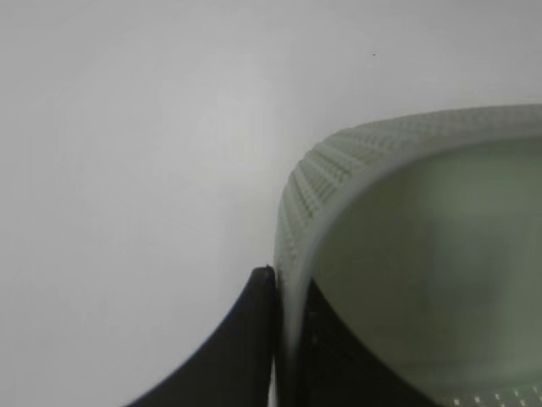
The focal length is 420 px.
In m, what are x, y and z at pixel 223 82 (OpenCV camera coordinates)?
(-0.030, -0.067, 0.262)

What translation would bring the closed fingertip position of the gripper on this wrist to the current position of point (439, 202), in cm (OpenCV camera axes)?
(7.2, -2.6, 6.3)

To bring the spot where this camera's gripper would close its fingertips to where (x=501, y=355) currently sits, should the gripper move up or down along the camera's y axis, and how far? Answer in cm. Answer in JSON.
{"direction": "down", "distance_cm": 4.7}

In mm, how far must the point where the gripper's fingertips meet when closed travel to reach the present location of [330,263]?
68

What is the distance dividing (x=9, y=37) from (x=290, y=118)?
18.0cm

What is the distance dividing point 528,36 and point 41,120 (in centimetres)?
30.8

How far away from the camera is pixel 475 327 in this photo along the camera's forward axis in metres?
0.20

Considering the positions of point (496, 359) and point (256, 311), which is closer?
point (256, 311)

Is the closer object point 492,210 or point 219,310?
point 492,210

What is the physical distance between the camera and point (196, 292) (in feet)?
0.92

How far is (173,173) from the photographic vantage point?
270 mm

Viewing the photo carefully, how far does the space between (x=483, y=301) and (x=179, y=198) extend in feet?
0.60

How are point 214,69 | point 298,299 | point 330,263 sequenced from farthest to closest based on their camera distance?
point 214,69 > point 330,263 > point 298,299

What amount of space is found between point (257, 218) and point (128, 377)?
142 millimetres

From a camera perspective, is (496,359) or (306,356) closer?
(306,356)

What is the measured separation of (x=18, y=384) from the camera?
0.946 ft

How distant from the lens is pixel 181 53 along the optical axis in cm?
25.9

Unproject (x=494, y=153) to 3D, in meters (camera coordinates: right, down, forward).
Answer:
(0.096, -0.016, 0.181)

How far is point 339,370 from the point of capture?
2.78 inches

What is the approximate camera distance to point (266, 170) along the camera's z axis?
0.887 feet

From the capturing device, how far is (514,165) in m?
0.18

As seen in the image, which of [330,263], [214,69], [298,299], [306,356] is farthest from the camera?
[214,69]

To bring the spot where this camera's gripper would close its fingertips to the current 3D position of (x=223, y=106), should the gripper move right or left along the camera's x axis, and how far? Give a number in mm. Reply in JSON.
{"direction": "left", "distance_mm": 33}

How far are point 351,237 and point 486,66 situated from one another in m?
0.16

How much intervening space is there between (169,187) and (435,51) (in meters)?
0.19

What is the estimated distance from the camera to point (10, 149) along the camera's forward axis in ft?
0.88

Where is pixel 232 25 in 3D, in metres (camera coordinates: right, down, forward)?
(-0.024, -0.101, 0.259)
